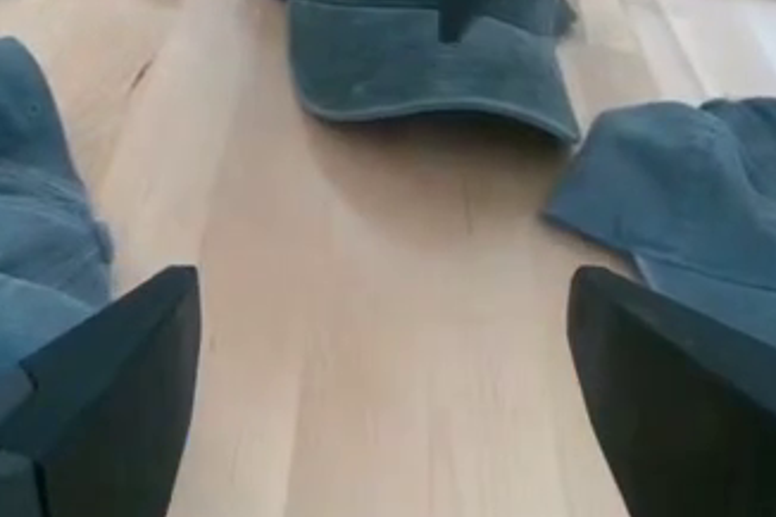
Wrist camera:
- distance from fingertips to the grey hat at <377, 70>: 26.6 centimetres
